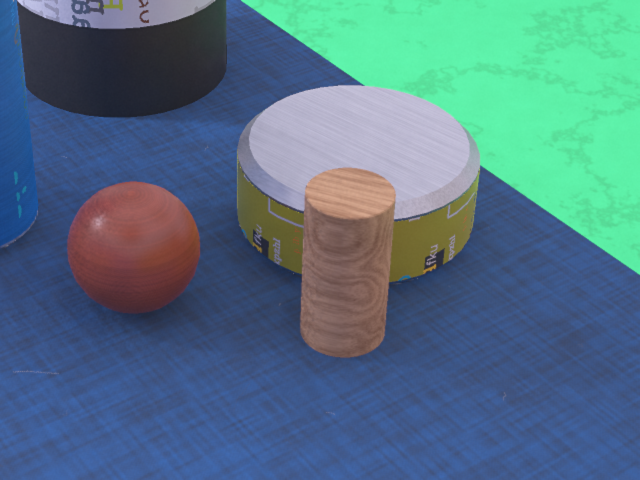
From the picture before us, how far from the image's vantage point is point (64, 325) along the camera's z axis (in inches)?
17.57

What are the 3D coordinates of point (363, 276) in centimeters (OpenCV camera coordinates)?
(1.3, 1.1, 41.9)

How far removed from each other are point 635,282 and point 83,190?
20.3 cm

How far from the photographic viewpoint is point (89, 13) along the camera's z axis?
0.52 m

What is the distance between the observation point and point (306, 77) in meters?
0.58

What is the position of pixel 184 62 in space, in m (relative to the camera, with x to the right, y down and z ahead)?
(-0.054, -0.071, 0.548)

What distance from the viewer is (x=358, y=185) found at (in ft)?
1.38

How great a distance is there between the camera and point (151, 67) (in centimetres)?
54.1

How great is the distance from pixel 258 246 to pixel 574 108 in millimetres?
1633

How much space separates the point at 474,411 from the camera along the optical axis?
42.0 centimetres

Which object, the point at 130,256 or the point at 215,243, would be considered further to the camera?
the point at 215,243

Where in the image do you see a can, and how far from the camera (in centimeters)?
(369, 141), 47.7 centimeters

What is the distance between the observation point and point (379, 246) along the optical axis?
41.6cm

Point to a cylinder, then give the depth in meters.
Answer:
(346, 261), 0.415 meters

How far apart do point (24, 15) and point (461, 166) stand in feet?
0.63

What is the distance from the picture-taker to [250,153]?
1.540 feet

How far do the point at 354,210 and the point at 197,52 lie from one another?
0.552ft

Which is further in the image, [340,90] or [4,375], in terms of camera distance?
[340,90]

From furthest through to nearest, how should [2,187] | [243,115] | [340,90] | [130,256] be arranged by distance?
[243,115] → [340,90] → [2,187] → [130,256]
